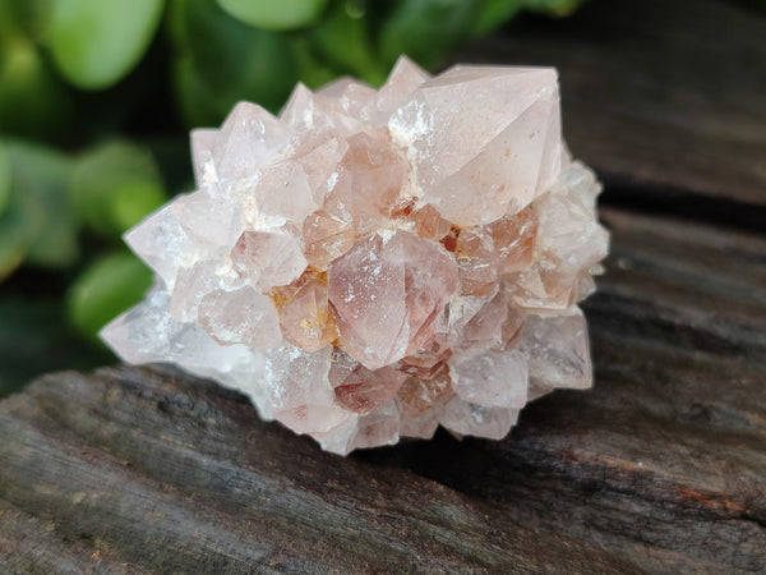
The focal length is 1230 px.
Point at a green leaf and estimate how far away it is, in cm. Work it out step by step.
Position in the image: (115, 188)
Edges: (84, 222), (147, 152)
Size in pixels = sqrt((147 - 84)^2 + (222 - 152)^2) = 94 px
True size: about 1.9 cm
Depth = focal length * true size / size in pixels = 1230 * 1.9 / 94 = 24.9 cm
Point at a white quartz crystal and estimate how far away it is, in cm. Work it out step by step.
Position in the image: (378, 257)
Edges: (106, 326), (593, 219)
Size in pixels = sqrt((593 - 106)^2 + (326 - 219)^2) = 499 px
True size: about 7.2 cm
Depth = focal length * true size / size in pixels = 1230 * 7.2 / 499 = 17.7 cm
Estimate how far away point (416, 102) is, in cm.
17.7
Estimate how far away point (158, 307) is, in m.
0.19
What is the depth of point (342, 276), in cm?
17.2
